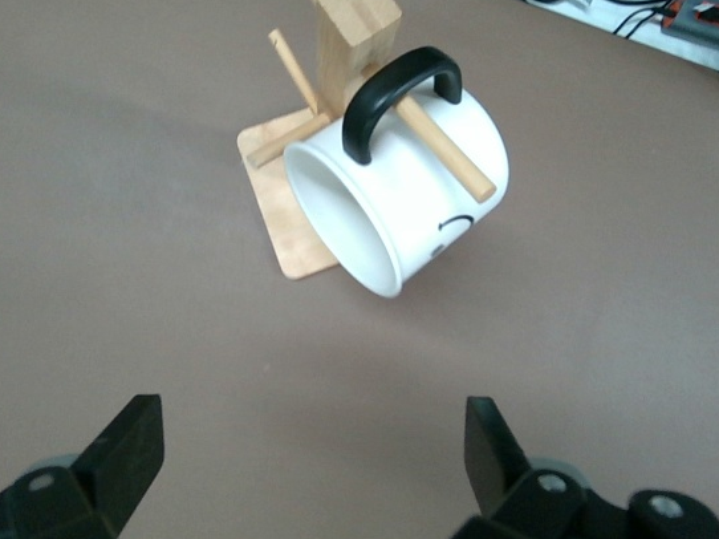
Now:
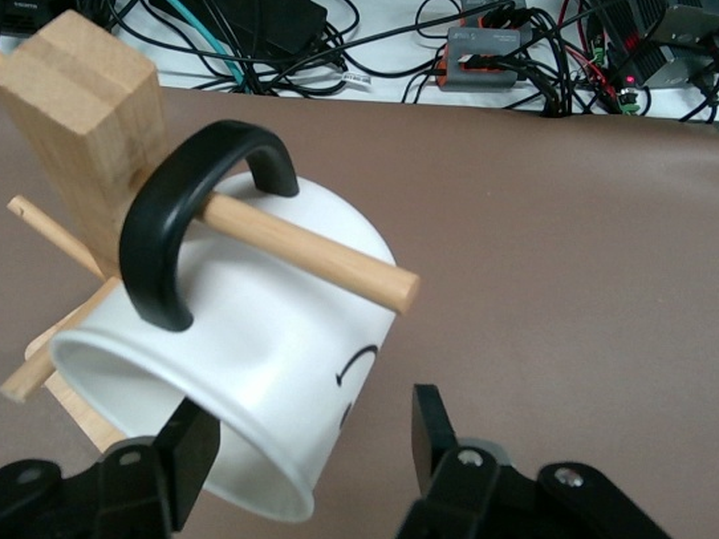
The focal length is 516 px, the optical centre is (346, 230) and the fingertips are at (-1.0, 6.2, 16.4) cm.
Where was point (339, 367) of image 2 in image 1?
[442, 220]
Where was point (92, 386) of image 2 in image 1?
[297, 180]
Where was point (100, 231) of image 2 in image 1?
[333, 89]
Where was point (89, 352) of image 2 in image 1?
[309, 159]
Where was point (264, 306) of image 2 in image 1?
[411, 168]
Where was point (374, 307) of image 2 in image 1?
[468, 194]
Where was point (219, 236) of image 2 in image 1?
[399, 119]
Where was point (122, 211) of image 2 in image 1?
[352, 86]
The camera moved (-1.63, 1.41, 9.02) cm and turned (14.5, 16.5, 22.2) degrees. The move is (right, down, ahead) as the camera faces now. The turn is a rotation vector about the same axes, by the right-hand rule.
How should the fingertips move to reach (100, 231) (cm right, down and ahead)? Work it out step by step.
Same point in image 1: (333, 89)
Lens distortion: small
Without the rotation = (333, 89) rotated by (-14.5, -16.5, -22.2) degrees = (155, 261)
Disparity in x = 155 − 100 = 55 px
Pixels from centre = 155 − 346 = -191 px
Depth = (focal length × move right − pixels from centre × move ahead) ÷ disparity = (516 × (-1.63) − (-191) × 9.02) ÷ 55 = (-841.08 − (-1722.82)) ÷ 55 = 881.74 ÷ 55 = 16.0 cm
Right of the camera = (x − centre x) × depth ÷ focal length = (100 − 346) × 16.0 ÷ 516 = -7.6 cm
Down from the camera = (y − centre y) × depth ÷ focal length = (231 − 230) × 16.0 ÷ 516 = 0.0 cm
From the fingertips = (right, down, depth) − fingertips = (-7.6, 0.0, 16.0) − (-1.0, 6.2, 16.4) = (-6.6, -6.2, -0.4) cm
Between the fingers? no
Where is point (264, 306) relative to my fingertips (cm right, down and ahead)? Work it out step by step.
Same point in image 1: (411, 168)
Lens distortion: small
Without the rotation = (411, 168) rotated by (-14.5, -16.5, -22.2) degrees = (261, 306)
Disparity in x = 261 − 264 = -3 px, too small to triangulate
Depth by eye ≈ 14.4 cm
Right of the camera = (x − centre x) × depth ÷ focal length = (264 − 346) × 14.4 ÷ 516 = -2.3 cm
Down from the camera = (y − centre y) × depth ÷ focal length = (306 − 230) × 14.4 ÷ 516 = 2.1 cm
From the fingertips = (right, down, depth) − fingertips = (-2.3, 2.1, 14.4) − (-1.0, 6.2, 16.4) = (-1.3, -4.1, -2.0) cm
Between the fingers? no
